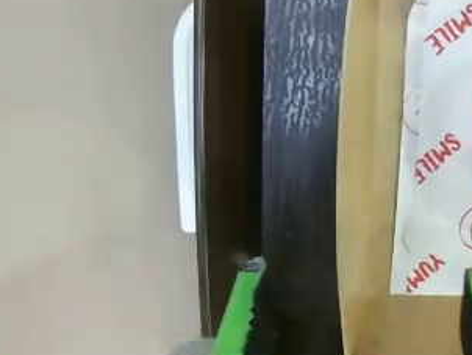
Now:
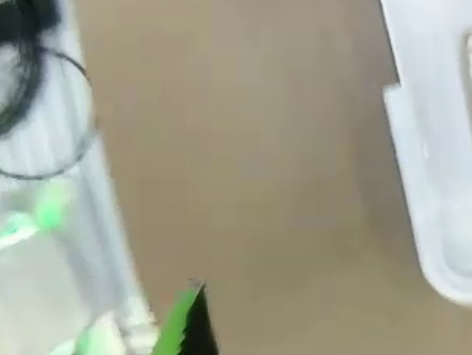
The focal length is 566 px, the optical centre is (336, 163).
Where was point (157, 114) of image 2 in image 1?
[12, 285]
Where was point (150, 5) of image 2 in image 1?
[10, 193]
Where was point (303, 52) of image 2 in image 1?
[133, 279]
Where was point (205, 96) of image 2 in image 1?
[50, 285]
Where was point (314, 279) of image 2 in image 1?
out of view
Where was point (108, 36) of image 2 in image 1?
out of view
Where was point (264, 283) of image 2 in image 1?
out of view
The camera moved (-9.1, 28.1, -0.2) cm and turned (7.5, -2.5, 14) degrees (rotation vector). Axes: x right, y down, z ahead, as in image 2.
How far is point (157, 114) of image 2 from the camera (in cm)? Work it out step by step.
Match in image 1: (12, 285)
Lens distortion: too large to triangulate
Estimated depth ≈ 45.3 cm
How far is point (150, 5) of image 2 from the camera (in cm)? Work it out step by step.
Match in image 1: (10, 193)
Lens distortion: too large to triangulate
Estimated depth ≈ 44.3 cm
